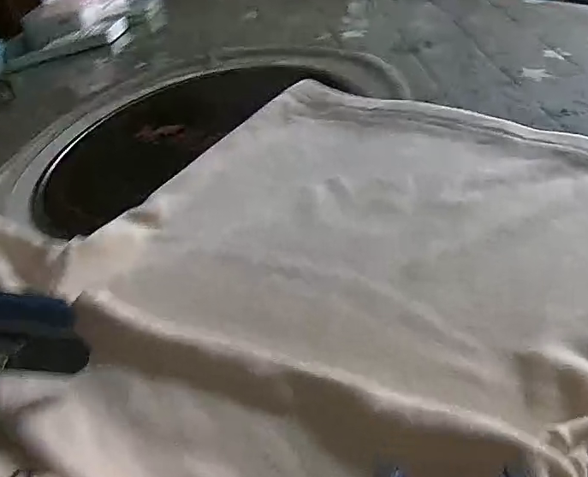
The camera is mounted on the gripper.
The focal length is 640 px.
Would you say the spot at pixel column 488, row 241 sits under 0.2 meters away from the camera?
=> no
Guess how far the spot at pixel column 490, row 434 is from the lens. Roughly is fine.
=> roughly 0.17 meters
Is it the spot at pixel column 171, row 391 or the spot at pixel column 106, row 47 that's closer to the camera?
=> the spot at pixel column 171, row 391
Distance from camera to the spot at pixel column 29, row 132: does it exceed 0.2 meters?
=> yes
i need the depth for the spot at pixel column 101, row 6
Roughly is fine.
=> roughly 0.74 meters
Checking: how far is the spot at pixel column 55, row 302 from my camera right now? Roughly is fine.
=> roughly 0.26 meters
